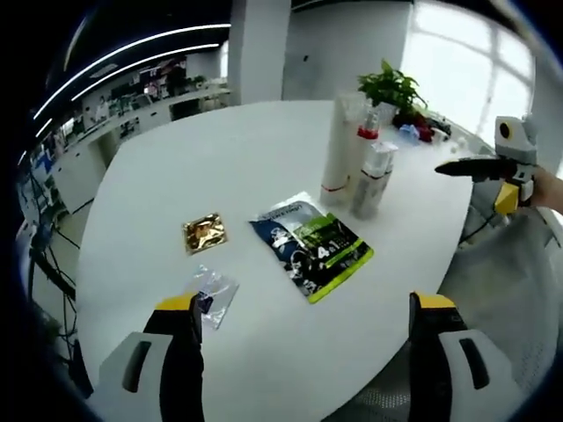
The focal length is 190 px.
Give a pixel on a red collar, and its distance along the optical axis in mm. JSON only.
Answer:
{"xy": [364, 132], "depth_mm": 249}

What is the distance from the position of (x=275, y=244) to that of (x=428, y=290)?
0.757 feet

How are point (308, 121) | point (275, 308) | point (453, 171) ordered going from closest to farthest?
point (275, 308) → point (453, 171) → point (308, 121)

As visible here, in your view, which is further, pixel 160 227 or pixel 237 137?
pixel 237 137

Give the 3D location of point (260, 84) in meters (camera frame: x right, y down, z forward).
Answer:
(-0.569, -1.941, 2.195)

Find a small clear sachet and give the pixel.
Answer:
(212, 290)

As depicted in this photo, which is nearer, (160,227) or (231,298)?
(231,298)

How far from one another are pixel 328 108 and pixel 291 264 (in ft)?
3.506

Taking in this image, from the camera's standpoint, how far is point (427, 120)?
970mm

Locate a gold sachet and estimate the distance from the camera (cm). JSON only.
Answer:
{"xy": [204, 233], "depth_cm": 24.8}

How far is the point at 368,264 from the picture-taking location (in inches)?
9.27

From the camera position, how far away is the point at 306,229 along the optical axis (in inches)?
10.46

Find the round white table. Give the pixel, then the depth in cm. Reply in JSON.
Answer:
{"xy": [167, 167], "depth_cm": 37.9}

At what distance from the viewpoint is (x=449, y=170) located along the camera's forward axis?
0.219 meters

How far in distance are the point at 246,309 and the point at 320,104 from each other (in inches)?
50.41

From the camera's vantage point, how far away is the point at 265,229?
0.261 meters

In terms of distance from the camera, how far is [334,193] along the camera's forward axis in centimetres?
29.7

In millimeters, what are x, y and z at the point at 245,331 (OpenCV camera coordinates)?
(-56, 120, 161)

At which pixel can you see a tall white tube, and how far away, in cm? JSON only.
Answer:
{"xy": [337, 149], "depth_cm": 24.2}

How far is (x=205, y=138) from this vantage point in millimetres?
514

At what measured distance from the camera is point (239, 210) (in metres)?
0.290

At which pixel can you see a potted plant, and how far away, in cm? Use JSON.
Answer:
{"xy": [392, 88], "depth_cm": 73.4}

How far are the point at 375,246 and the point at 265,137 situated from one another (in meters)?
0.445
